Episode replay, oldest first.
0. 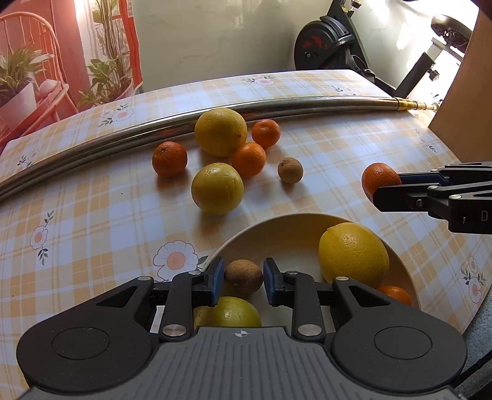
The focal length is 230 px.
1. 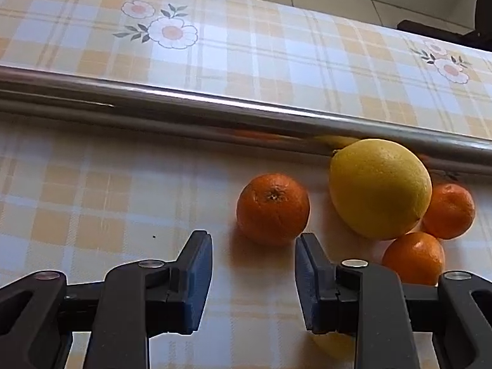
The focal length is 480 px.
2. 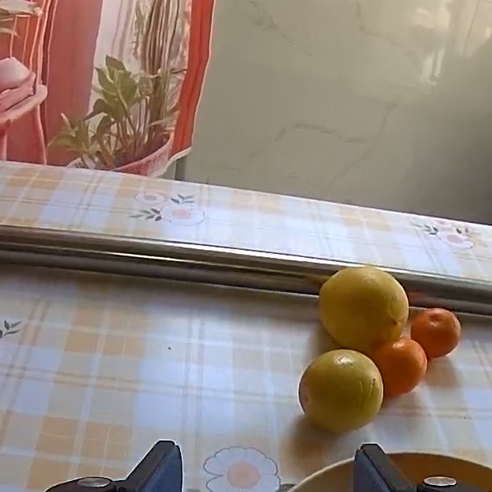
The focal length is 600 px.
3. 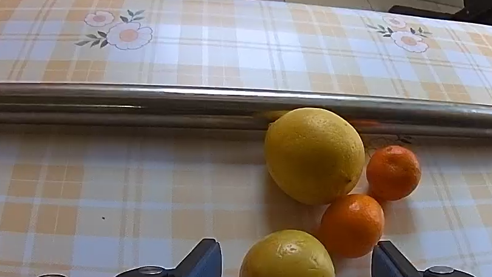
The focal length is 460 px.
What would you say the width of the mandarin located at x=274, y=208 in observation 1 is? That'd be about 3.9 centimeters.
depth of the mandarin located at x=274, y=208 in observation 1 It's roughly 24.0 centimeters from the lens.
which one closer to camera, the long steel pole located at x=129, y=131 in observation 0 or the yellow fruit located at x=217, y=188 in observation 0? The yellow fruit is the nearer one.
